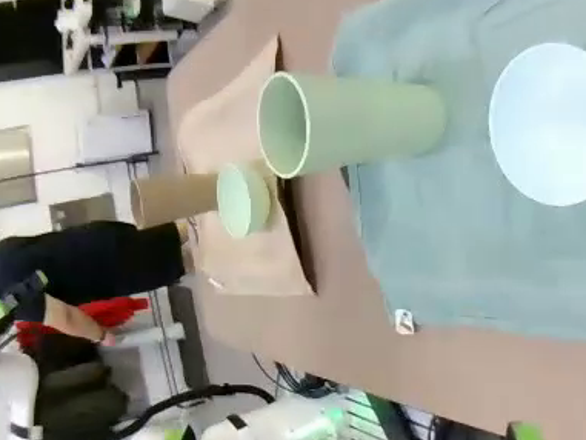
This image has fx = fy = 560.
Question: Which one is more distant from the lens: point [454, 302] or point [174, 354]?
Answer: point [174, 354]

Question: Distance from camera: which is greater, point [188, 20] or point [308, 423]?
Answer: point [188, 20]

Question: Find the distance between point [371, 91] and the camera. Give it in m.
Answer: 0.442 m

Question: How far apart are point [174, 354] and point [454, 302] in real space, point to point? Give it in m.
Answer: 4.380 m

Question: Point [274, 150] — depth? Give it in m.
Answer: 0.477 m

